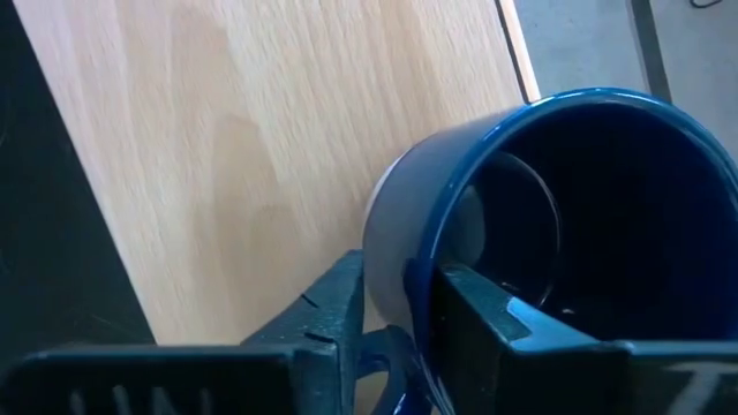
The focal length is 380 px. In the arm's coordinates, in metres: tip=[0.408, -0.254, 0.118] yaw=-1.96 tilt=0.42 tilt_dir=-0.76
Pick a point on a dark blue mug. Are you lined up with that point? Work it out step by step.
Dark blue mug: pixel (554, 219)
Where the gripper would land: (402, 272)
Gap right in the image ≈ 0.076 m
Gap up in the image ≈ 0.016 m
Image right, in the arm's axes = (cos(yaw), sin(yaw)) = (cos(-1.96), sin(-1.96)) = (-0.379, -0.925)
Image up, in the arm's axes = (-sin(yaw), cos(yaw)) = (0.925, -0.379)
Move = gap right × image right + gap up × image up = 0.076 × (-0.379, -0.925) + 0.016 × (0.925, -0.379) = (-0.014, -0.076) m
New position = tip + move = (0.408, -0.254) + (-0.014, -0.076) = (0.394, -0.330) m
Distance to move = √((-0.014)² + (-0.076)²) = 0.077 m
Lined up (within 0.02 m)? 0.077 ≥ 0.02, so no
